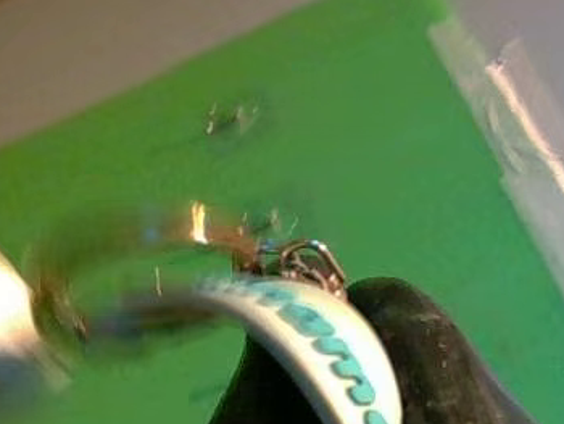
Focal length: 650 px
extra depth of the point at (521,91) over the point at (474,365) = 0.386 m
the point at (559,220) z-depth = 0.379 m
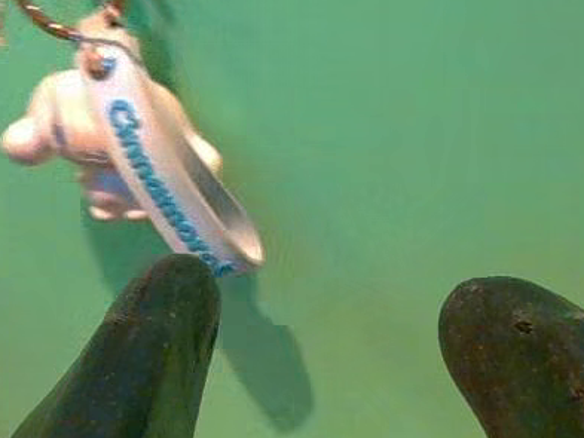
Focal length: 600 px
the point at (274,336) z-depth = 0.205 m
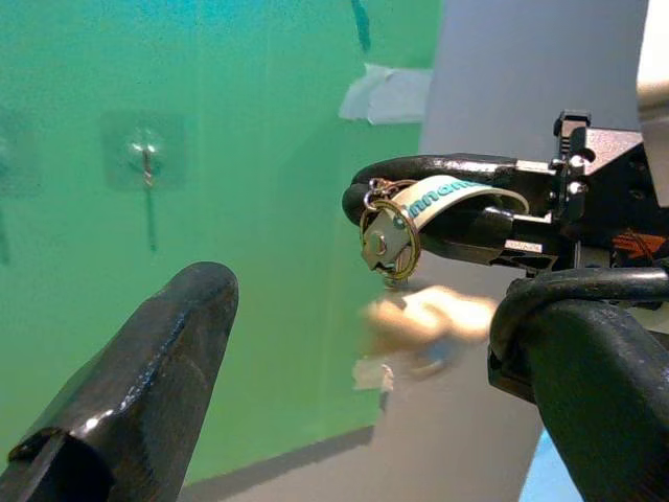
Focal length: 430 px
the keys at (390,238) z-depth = 0.140 m
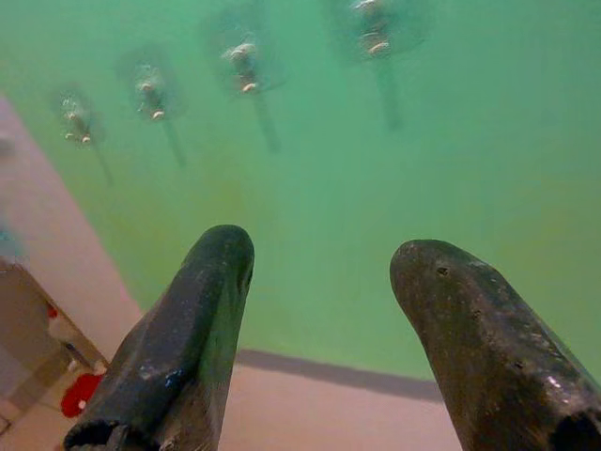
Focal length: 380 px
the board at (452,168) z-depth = 0.248 m
